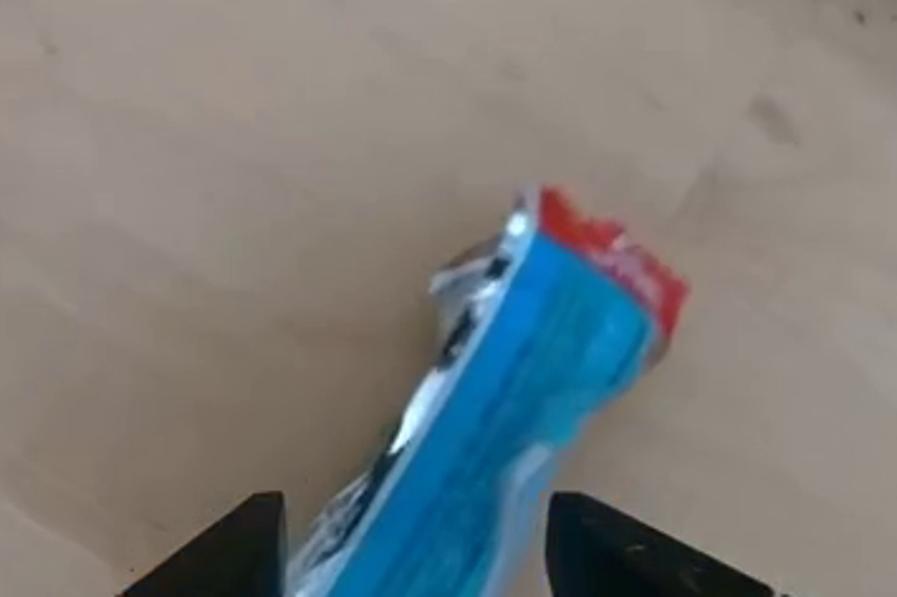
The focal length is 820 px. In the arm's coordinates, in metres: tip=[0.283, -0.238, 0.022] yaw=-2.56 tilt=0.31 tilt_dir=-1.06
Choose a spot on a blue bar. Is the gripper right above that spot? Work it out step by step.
Blue bar: pixel (476, 471)
Where the gripper would land: (420, 525)
Gap right in the picture ≈ 0.005 m
Gap up in the picture ≈ 0.009 m
Picture right, in the arm's axes = (cos(yaw), sin(yaw)) = (cos(-2.56), sin(-2.56)) = (-0.836, -0.549)
Picture up, in the arm's axes = (-sin(yaw), cos(yaw)) = (0.549, -0.836)
Move = gap right × picture right + gap up × picture up = 0.005 × (-0.836, -0.549) + 0.009 × (0.549, -0.836) = (0.001, -0.010) m
Target = tip + move = (0.283, -0.238) + (0.001, -0.010) = (0.284, -0.248) m
Distance to move = √(0.001² + (-0.010)²) = 0.010 m
Lined up (within 0.02 m)? 0.010 < 0.02, so yes
